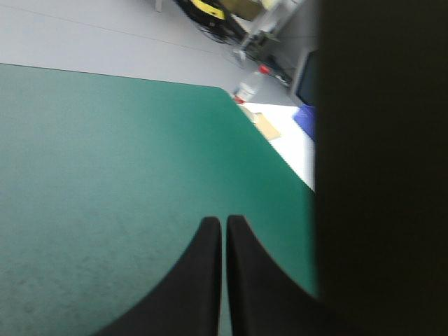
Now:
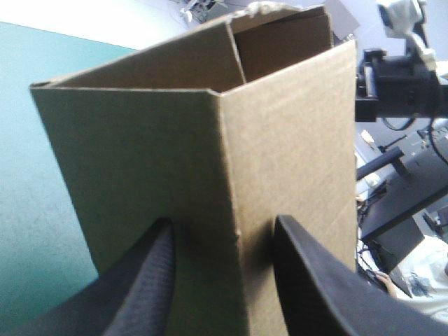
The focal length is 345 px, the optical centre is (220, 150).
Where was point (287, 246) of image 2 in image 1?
on the gripper
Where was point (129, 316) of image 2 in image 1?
on the gripper
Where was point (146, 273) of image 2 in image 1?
on the gripper
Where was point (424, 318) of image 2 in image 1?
on the gripper
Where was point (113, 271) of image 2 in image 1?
on the gripper
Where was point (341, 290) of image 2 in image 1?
on the gripper
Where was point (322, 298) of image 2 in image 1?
on the gripper
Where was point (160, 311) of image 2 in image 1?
on the gripper
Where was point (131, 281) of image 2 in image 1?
on the gripper
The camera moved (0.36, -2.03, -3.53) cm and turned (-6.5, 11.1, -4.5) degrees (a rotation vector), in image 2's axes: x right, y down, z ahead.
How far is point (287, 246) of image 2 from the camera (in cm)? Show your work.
Match in image 1: it moves with the camera, so can't triangulate
Depth ≈ 9.9 cm
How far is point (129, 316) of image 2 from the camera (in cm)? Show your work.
Match in image 1: it moves with the camera, so can't triangulate
Depth ≈ 6.6 cm
